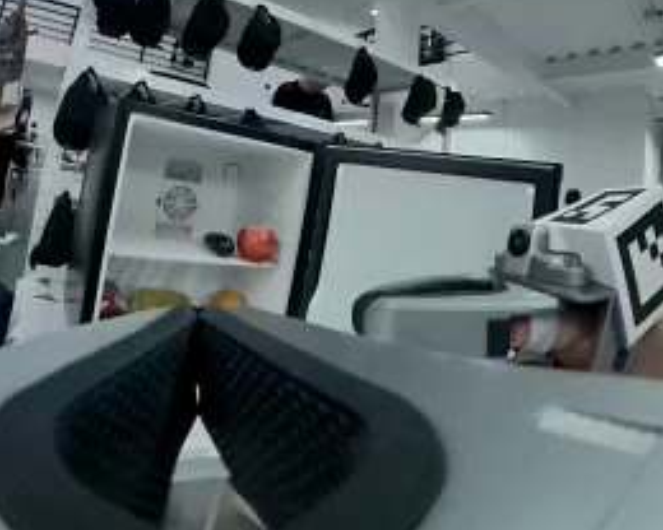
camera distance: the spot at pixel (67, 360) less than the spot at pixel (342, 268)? yes
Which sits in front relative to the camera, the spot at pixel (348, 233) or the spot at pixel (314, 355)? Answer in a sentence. It's the spot at pixel (314, 355).
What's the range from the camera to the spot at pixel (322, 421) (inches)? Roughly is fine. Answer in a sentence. Its depth is about 3 inches.
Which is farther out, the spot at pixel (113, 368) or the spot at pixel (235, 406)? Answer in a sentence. The spot at pixel (235, 406) lies farther out.
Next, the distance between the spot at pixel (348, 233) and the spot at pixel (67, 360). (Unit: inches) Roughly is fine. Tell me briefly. 27 inches
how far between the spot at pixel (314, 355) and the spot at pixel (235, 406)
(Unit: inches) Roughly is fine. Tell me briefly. 1 inch or so.
